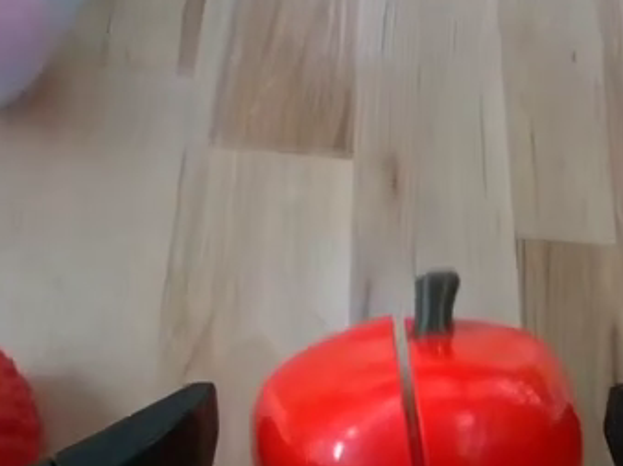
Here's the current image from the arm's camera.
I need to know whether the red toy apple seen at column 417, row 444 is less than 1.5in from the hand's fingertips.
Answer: Yes.
